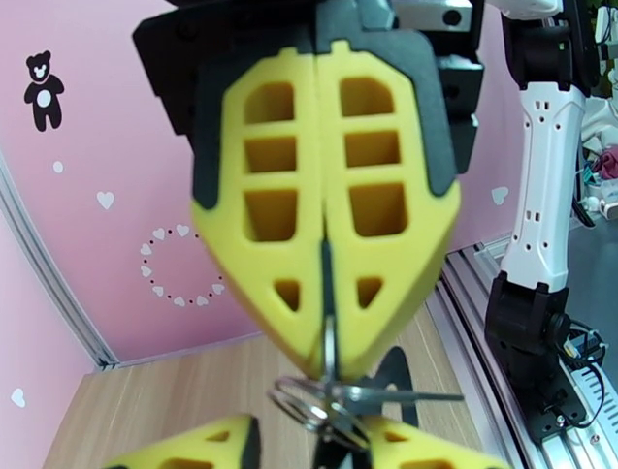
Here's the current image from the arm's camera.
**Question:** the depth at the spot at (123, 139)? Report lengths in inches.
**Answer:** 24.6 inches or so.

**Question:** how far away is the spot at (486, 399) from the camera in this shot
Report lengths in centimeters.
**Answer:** 42.0 centimeters.

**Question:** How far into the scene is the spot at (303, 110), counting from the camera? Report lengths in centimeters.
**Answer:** Approximately 8.0 centimeters.

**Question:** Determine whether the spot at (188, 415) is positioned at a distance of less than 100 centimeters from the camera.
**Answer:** yes

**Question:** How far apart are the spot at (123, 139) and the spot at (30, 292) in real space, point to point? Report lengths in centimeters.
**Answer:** Best guess: 38.2 centimeters.

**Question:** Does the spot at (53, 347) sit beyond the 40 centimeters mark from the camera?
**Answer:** yes

